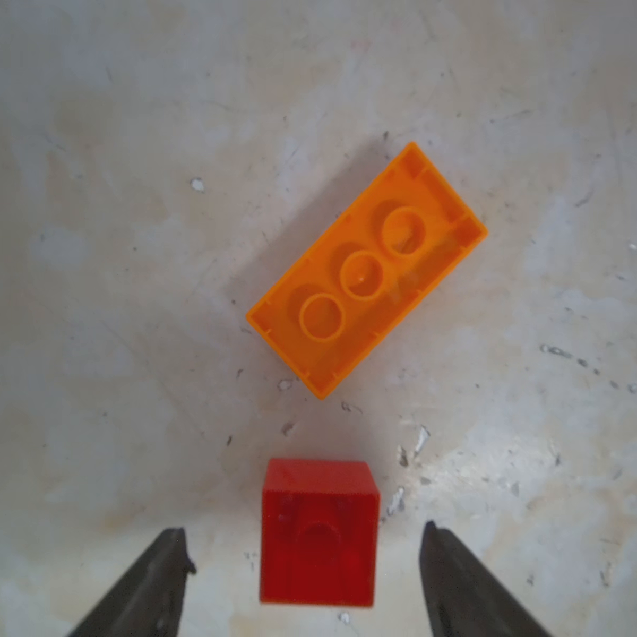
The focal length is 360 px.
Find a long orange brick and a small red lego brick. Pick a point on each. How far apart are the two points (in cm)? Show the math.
Long orange brick: pixel (366, 269), depth ~ 9.8 cm
Small red lego brick: pixel (316, 532), depth ~ 9.7 cm
Gap in the image plane ~ 6.8 cm
Depth gap = 9.8 - 9.7 = 0.1 cm
Straight-line distance = sqrt(gap in the image plane**2 + depth gap**2) = sqrt(6.8**2 + 0.1**2) = 6.8 cm
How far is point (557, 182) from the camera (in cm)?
10.5
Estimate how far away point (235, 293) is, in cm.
10.9
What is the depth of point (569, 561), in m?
0.117
